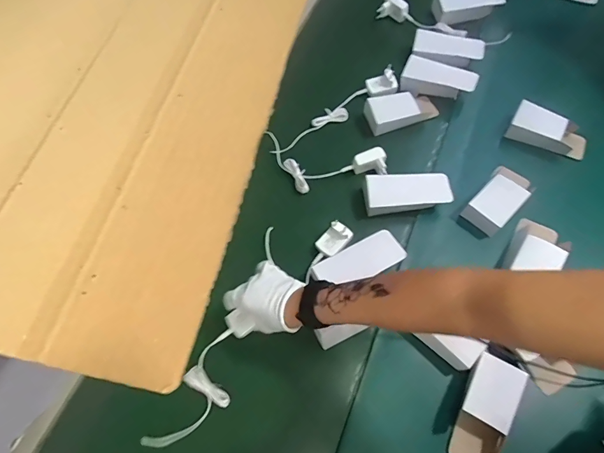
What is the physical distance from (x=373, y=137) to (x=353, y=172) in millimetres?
98

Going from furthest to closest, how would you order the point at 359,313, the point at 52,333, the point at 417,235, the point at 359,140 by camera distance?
the point at 359,140 → the point at 417,235 → the point at 359,313 → the point at 52,333

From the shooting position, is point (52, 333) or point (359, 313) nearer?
point (52, 333)

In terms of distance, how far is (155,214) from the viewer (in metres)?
0.196

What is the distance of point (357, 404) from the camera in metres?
0.558

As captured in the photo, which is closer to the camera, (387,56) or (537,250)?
(537,250)

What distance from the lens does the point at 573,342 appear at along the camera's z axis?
26.0 cm

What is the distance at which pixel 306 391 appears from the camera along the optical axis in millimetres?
564

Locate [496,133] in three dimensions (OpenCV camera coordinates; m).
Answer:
(0.387, -0.186, 0.747)

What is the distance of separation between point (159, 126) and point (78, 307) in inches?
4.21

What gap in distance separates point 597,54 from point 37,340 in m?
1.079

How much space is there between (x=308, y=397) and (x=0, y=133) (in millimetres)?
499

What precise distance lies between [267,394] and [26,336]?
450 mm

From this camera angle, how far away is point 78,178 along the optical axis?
0.199 m

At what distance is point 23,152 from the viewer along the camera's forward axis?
0.212 m

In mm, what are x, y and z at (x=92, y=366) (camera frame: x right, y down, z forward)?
(-92, 61, 164)

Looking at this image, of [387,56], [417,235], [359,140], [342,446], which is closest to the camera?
[342,446]

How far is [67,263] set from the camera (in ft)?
0.590

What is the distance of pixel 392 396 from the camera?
55.6 cm

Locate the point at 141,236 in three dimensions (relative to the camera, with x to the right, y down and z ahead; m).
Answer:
(-0.082, 0.005, 0.191)

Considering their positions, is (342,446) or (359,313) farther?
(342,446)

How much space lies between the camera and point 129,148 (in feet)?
0.685

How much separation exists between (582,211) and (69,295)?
80.9 cm
